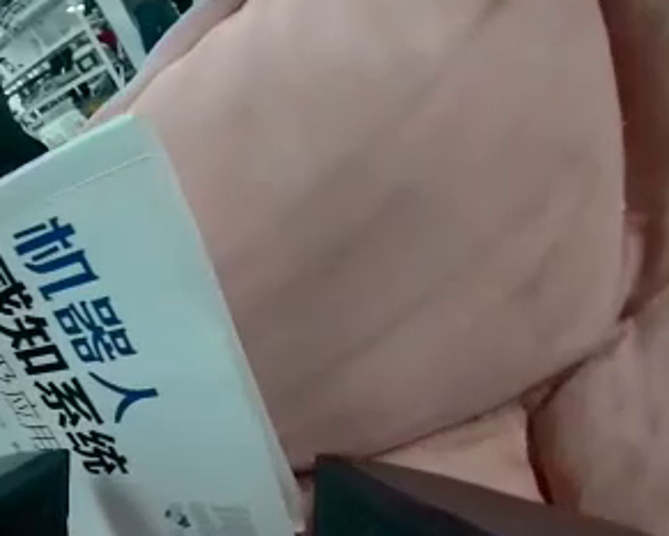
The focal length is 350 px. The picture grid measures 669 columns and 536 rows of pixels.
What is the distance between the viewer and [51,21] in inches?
94.36

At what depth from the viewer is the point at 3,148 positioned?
91.1 centimetres

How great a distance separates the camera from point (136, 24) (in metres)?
2.54

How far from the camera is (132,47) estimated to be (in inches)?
107.88

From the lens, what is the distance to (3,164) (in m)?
0.93
